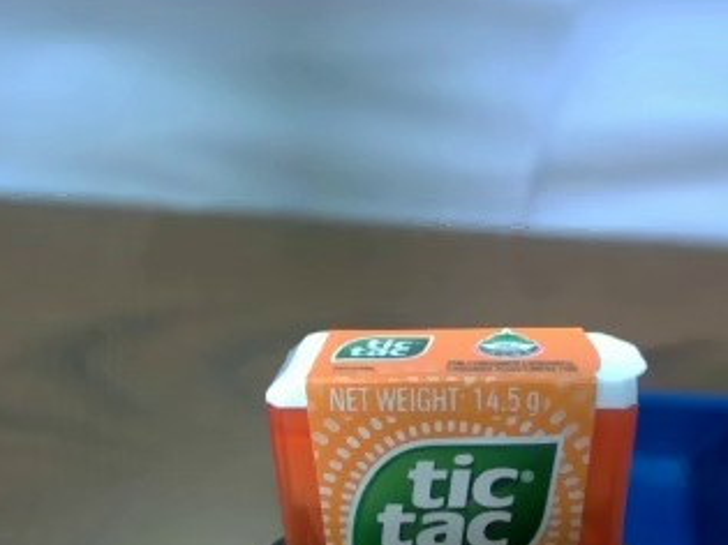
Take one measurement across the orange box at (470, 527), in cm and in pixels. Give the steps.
Physical span ≈ 3.4 cm
Endpoints: (285, 527), (620, 527)
Apparent span = 620 - 285 = 335 px
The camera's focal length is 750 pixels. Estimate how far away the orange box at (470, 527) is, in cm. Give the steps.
Distance from the camera = focal length * physical span / apparent span = 750 * 3.4 / 335 = 7.6 cm
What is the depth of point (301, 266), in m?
0.44
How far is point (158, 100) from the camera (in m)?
0.37
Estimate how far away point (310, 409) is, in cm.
7.2
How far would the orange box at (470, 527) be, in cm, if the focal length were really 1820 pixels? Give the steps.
Distance from the camera = focal length * physical span / apparent span = 1820 * 3.4 / 335 = 18.5 cm
